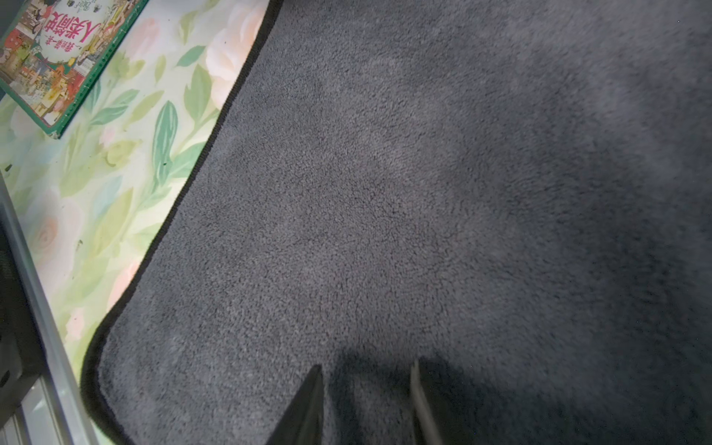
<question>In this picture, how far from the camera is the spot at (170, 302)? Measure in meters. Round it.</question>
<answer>0.14m.</answer>
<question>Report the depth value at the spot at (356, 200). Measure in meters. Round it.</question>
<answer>0.12m.</answer>
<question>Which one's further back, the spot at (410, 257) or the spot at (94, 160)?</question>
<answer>The spot at (94, 160).</answer>
